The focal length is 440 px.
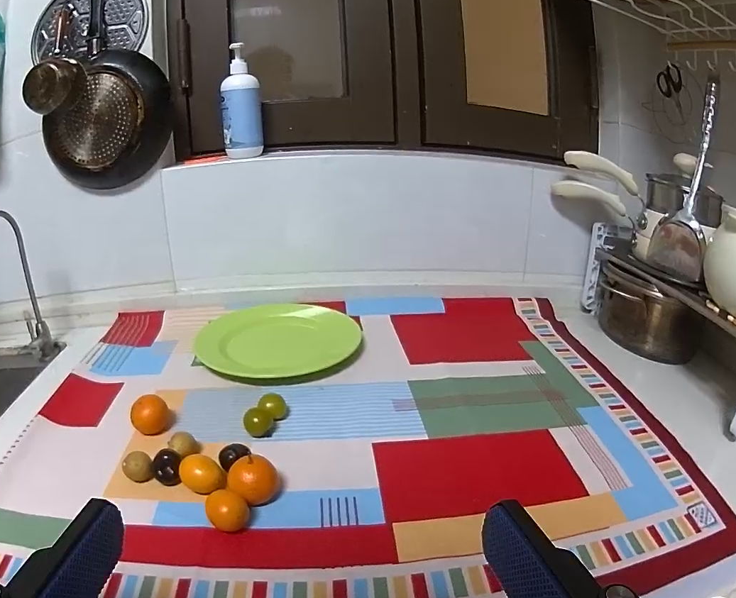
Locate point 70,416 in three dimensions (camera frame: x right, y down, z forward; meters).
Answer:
(-0.331, 0.122, 0.393)

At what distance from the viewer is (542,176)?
2.215 feet

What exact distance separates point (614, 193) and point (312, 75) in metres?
0.530

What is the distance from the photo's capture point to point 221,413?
0.423 m

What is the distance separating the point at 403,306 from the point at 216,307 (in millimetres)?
294

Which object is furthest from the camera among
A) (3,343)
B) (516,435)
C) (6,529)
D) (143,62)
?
(3,343)

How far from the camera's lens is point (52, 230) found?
0.592 meters

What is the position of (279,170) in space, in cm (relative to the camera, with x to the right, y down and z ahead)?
(-12.5, -19.5, 62.5)

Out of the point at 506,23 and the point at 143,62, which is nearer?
the point at 143,62

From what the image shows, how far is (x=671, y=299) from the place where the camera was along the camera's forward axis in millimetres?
531

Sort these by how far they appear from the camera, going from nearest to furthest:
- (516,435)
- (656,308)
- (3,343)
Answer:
(516,435)
(656,308)
(3,343)

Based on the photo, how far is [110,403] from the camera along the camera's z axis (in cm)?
42.6

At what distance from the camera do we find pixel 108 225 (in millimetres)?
609

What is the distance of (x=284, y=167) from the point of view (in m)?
0.624

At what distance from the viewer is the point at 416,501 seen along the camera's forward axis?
0.319 metres

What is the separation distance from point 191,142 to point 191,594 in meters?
0.652

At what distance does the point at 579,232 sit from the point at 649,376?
29.3 cm

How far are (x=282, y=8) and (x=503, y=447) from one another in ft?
2.358

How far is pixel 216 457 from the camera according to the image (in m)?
0.356

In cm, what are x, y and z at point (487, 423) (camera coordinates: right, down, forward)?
(12.5, 12.3, 42.3)

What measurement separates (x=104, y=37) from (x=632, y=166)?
2.924 ft

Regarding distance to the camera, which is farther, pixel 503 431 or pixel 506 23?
pixel 506 23

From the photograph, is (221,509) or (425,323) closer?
(221,509)
